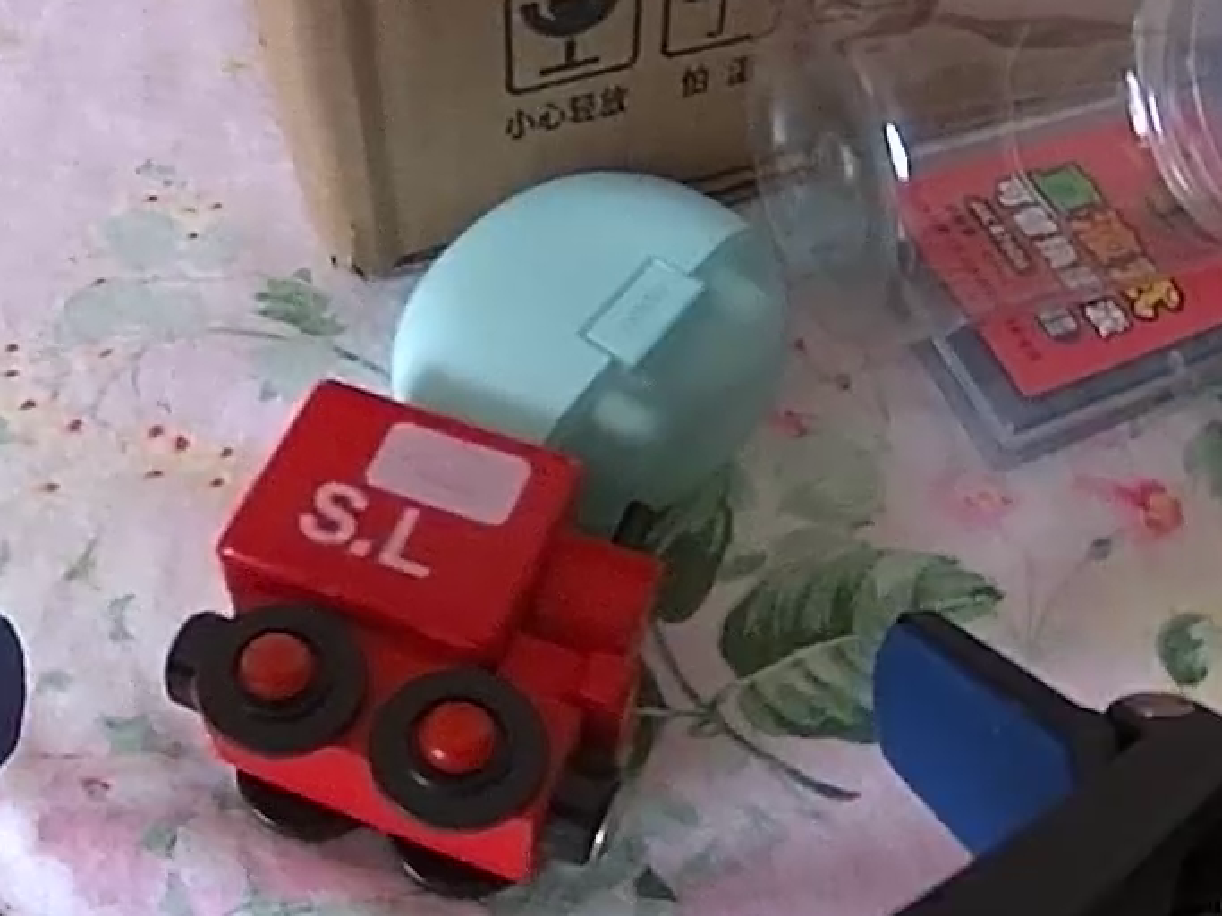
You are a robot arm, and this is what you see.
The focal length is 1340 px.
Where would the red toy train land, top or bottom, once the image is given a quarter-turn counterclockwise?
Bottom
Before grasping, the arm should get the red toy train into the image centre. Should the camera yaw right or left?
Left
